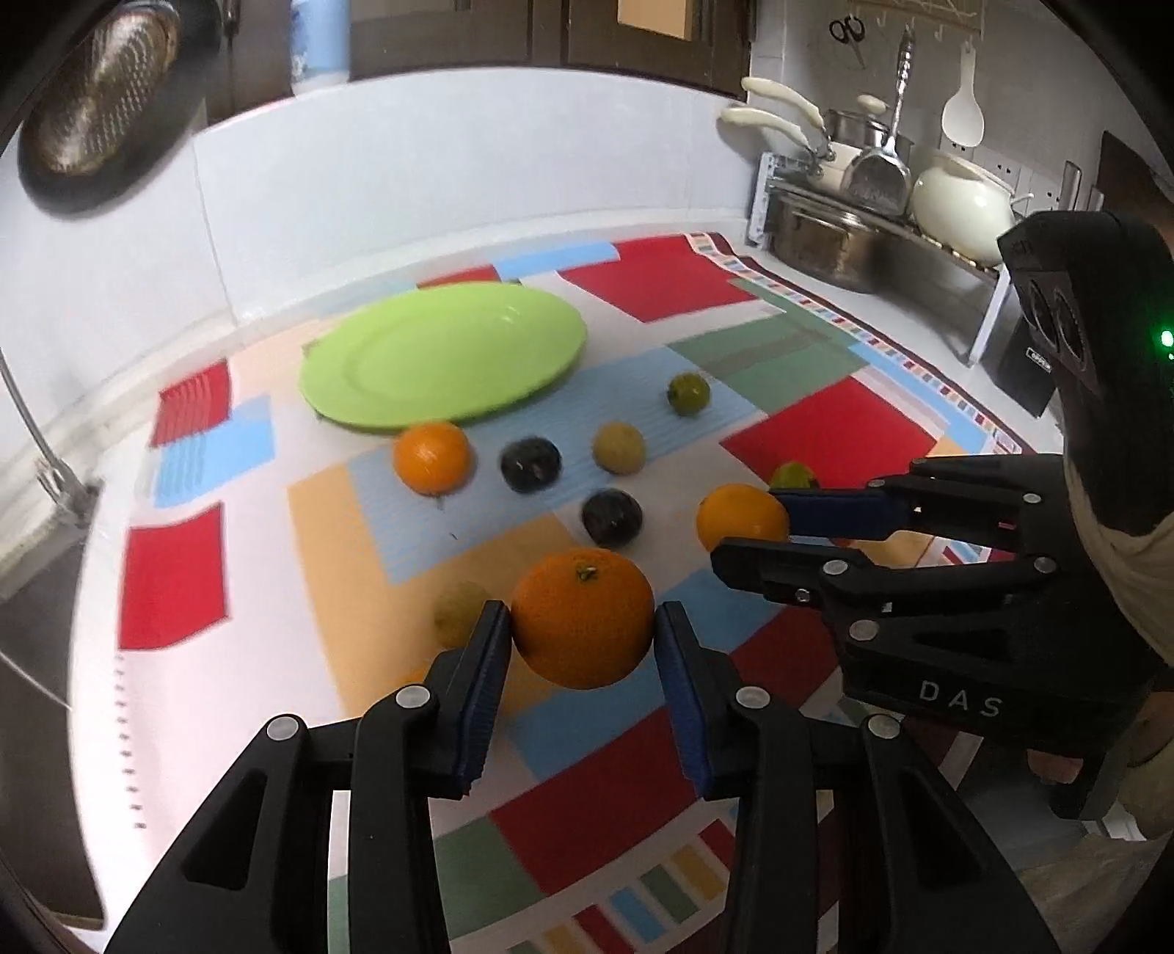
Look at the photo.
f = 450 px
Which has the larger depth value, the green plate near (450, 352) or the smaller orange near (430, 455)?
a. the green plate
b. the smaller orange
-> a
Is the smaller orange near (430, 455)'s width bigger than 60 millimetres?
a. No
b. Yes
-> a
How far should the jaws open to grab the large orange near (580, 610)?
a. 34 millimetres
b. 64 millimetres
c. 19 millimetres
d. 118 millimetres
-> a
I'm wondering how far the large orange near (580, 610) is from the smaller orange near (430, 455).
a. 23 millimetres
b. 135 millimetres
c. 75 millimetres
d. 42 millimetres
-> b
